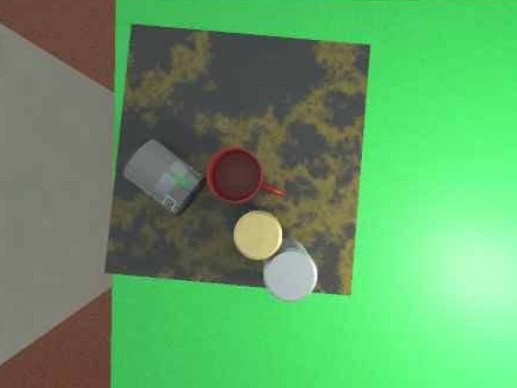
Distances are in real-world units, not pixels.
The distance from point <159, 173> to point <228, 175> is 0.12 m.
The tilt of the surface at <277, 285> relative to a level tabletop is 1°.
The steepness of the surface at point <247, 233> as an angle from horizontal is 0°.
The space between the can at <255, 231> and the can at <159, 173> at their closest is 0.08 m.
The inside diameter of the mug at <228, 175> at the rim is 0.08 m.
